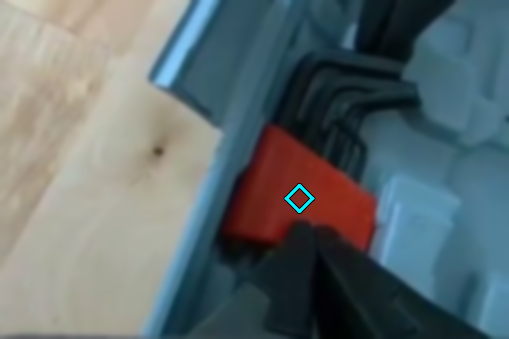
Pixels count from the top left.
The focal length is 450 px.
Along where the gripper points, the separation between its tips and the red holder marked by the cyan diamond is 1.1 cm.
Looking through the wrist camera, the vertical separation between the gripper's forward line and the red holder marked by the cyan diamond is 0.8 cm up.
